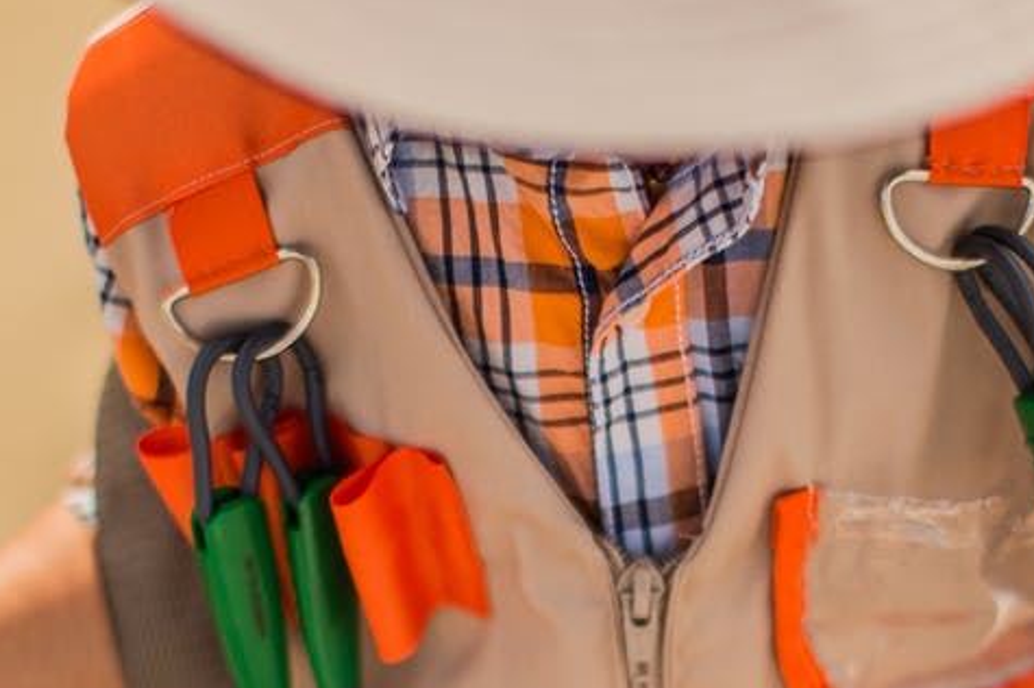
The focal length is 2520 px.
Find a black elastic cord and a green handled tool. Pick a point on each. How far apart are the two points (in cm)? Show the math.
Black elastic cord: at (201, 423), depth: about 68.5 cm
Green handled tool: at (321, 606), depth: about 71.9 cm
Difference in the image plane: about 5.7 cm
Depth difference = 71.9 - 68.5 = 3.4 cm
Straight-line distance = sqrt(difference in the image plane^2 + depth difference^2) = sqrt(5.7^2 + 3.4^2) = 6.6 cm
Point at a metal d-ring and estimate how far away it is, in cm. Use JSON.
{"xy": [930, 253], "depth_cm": 66.3}
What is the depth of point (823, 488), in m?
0.707
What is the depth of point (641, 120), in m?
0.507
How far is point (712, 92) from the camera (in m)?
0.507
